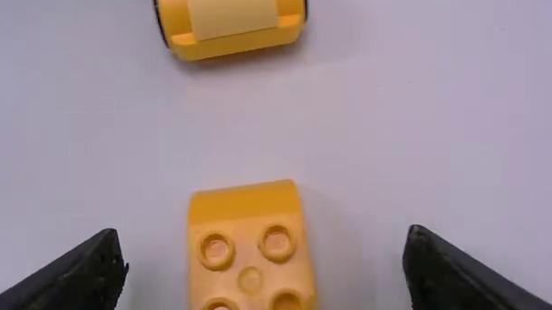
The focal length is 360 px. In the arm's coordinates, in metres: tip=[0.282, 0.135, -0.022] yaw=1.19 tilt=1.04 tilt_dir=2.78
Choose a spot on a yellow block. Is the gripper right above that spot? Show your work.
Yellow block: at (251, 267)
Where the gripper would land: (263, 248)
Error right in the image ~ -0.002 m
Error up in the image ~ -0.005 m
Image right, in the arm's axes = (cos(yaw), sin(yaw)) = (cos(1.19), sin(1.19)) = (0.372, 0.928)
Image up, in the arm's axes = (-sin(yaw), cos(yaw)) = (-0.928, 0.372)
Move = error right * image right + error up * image up = -0.002 * (0.372, 0.928) + (-0.005) * (-0.928, 0.372) = (0.004, -0.004) m
New position = tip + move = (0.282, 0.135) + (0.004, -0.004) = (0.286, 0.131) m
Length of the move = sqrt(0.004**2 + (-0.004)**2) = 0.006 m
Lined up (within 0.02 m)? 0.006 < 0.02, so yes
